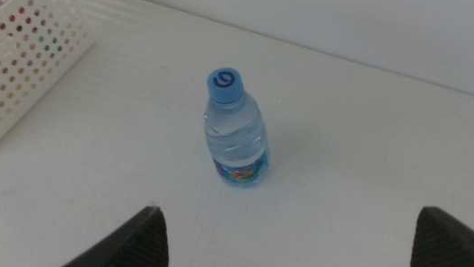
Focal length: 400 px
Q1. What's the forward offset of the bottle at pixel (234, 129) from the fingertips along the tool axis in mm? Number only.
A1. 269

Q2. Does reaching the bottle at pixel (234, 129) mean moving the hand left or right?
A2. left

